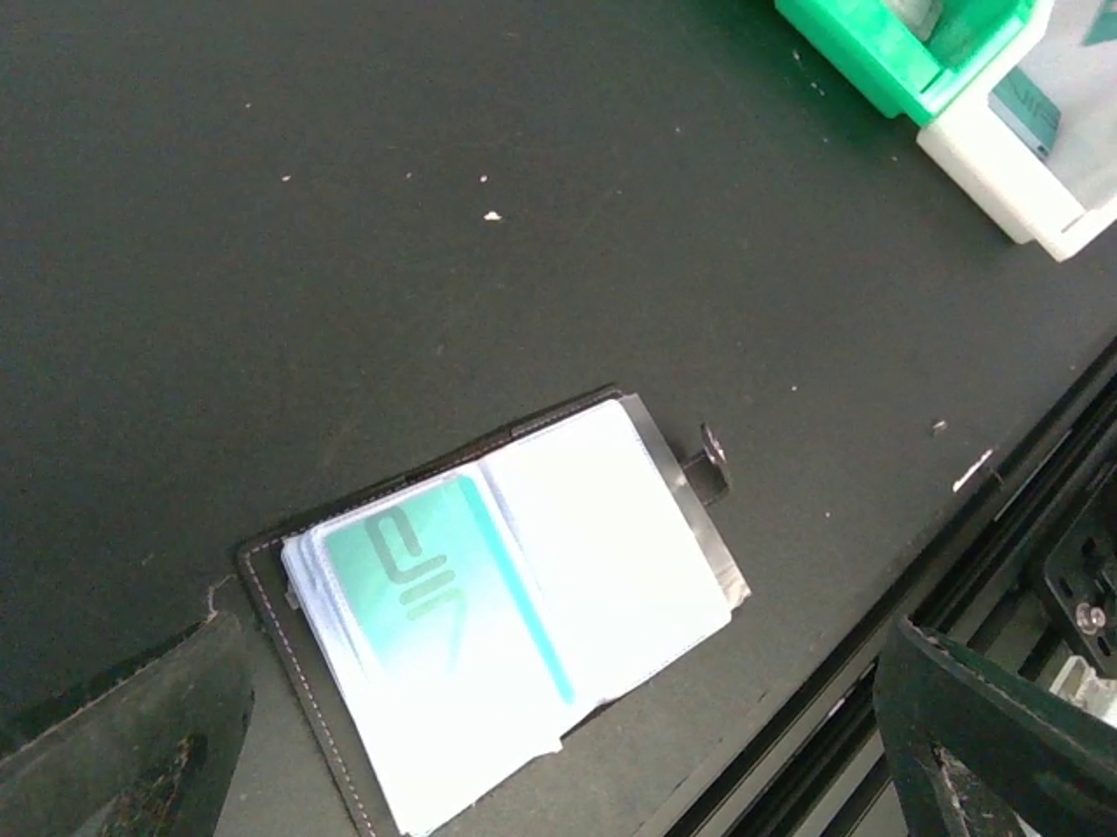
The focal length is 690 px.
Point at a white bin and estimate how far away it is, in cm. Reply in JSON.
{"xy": [1056, 201], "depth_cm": 39.7}
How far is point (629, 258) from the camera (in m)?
0.305
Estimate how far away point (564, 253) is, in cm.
29.2
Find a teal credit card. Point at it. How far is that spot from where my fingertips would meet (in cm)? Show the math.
Where the fingertips would meet: pixel (565, 660), depth ≈ 9.6 cm
Teal credit card: pixel (444, 609), depth ≈ 21.6 cm
Forward = object depth - fingertip depth = 21.6 - 9.6 = 12.0 cm
Right of the fingertips ≈ -3.7 cm
Down from the fingertips ≈ 2.6 cm
Straight-line distance = √(forward² + right² + down²) = √(12.0² + (-3.7)² + 2.6²) = 12.8 cm
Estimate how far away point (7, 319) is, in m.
0.203
